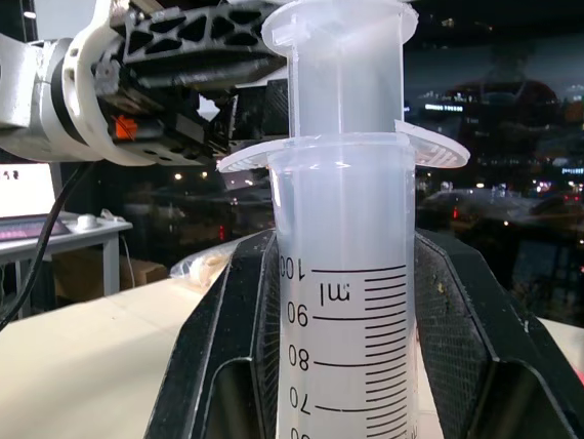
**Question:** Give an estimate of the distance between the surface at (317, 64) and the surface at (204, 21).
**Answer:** 4.3 centimetres

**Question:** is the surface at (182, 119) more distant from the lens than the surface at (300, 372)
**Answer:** Yes

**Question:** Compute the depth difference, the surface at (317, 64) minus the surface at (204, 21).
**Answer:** -2.3 centimetres

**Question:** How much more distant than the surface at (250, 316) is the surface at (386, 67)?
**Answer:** 2.3 centimetres

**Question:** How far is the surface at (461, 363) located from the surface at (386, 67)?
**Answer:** 6.1 centimetres

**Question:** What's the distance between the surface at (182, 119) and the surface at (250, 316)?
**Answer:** 13.6 centimetres

